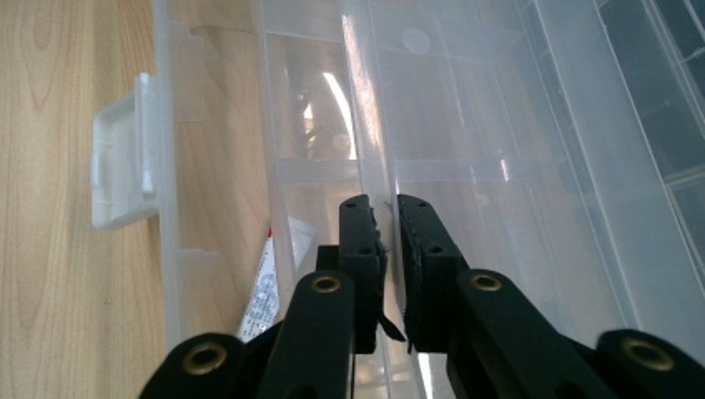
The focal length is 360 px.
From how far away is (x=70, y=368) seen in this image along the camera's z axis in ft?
0.675

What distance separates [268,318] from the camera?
247mm

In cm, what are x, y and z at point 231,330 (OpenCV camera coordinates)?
(-8.0, 8.8, 24.2)

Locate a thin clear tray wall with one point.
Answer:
(371, 125)

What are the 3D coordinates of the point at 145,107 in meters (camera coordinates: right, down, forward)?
(-0.098, -0.044, 0.171)

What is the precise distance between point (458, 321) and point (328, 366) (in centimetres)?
3.1

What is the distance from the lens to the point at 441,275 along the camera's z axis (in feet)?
0.254

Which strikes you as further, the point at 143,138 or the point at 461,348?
the point at 143,138

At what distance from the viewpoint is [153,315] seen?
0.750 ft

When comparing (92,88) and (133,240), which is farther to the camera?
(92,88)

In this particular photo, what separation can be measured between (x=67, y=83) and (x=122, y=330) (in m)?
0.176

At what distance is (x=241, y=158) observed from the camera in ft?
0.926

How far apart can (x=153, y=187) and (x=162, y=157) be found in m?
0.014

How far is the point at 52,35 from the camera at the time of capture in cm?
26.0

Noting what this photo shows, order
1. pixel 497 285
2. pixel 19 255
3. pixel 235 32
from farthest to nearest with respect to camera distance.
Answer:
pixel 235 32
pixel 19 255
pixel 497 285

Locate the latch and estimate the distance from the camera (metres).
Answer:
(120, 158), 0.192 metres

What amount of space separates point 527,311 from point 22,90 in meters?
0.323

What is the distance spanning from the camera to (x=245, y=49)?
31.5cm

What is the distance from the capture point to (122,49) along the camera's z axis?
276 millimetres
